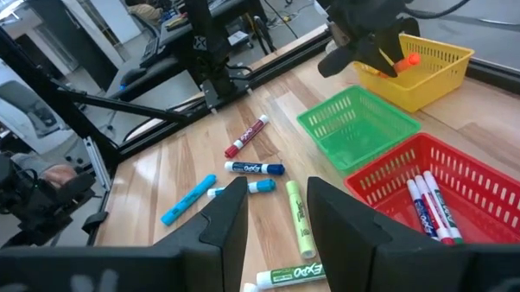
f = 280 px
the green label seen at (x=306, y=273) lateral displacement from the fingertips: right 5 cm
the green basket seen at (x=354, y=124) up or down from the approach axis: down
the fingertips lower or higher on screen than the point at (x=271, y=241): higher
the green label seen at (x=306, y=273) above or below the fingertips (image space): below
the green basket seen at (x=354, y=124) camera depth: 47 cm
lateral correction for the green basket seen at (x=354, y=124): right
